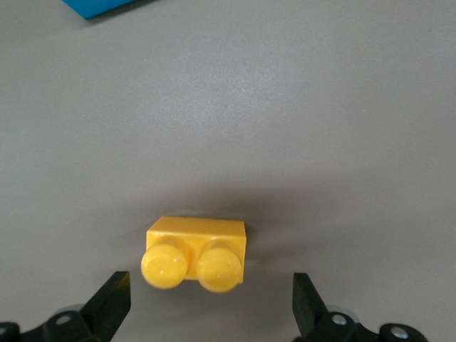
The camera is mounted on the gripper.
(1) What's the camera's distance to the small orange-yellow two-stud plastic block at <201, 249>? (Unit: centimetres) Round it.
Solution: I'd say 17 cm.
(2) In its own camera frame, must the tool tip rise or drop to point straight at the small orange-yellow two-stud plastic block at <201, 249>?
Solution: Camera frame says up.
